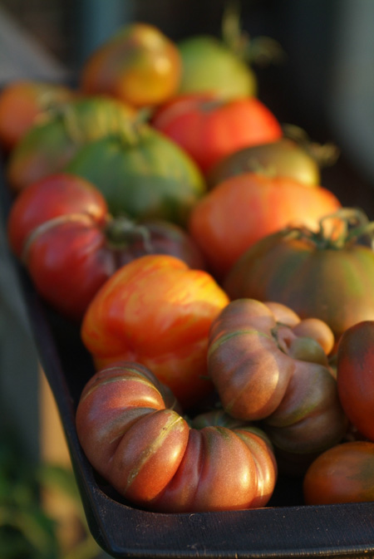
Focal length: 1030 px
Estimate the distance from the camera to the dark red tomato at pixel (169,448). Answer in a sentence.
Seen from the camera, the dark red tomato at pixel (169,448) lies at a depth of 43.0cm.
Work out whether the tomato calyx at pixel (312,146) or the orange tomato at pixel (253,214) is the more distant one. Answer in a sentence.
Comparing the orange tomato at pixel (253,214) and the tomato calyx at pixel (312,146), the more distant object is the tomato calyx.
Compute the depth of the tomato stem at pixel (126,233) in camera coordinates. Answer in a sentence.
The range from the camera to the tomato stem at pixel (126,233) is 56.7cm.
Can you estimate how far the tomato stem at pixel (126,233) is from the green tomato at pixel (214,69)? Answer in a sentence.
As the crow flies, the green tomato at pixel (214,69) to the tomato stem at pixel (126,233) is 31.1cm.
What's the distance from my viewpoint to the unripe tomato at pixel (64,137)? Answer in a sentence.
The unripe tomato at pixel (64,137) lies at roughly 69.0cm from the camera.
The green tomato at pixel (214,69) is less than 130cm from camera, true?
yes
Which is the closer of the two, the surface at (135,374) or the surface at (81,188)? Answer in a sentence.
Of the surface at (135,374) and the surface at (81,188), the one in front from the camera's view is the surface at (135,374).
